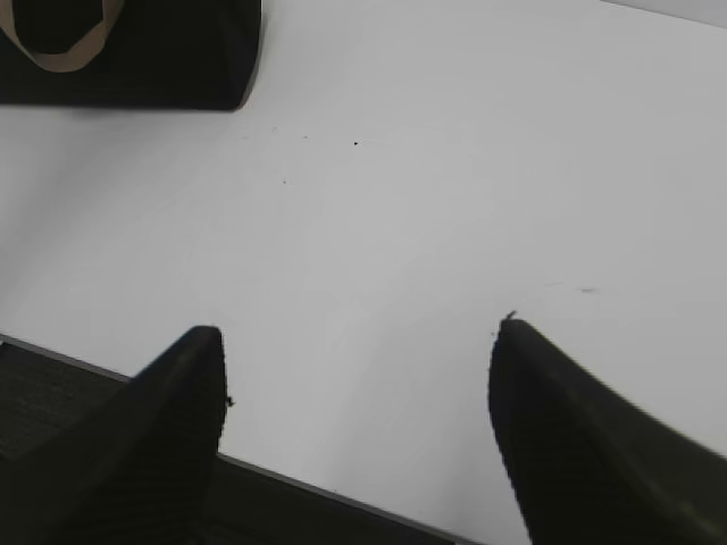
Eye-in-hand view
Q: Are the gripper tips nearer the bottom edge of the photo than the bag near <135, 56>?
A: Yes.
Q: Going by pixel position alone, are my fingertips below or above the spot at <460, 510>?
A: Above.
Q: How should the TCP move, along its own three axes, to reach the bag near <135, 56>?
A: 17.5 cm to the left; 2.9 cm up; 38.6 cm forward.
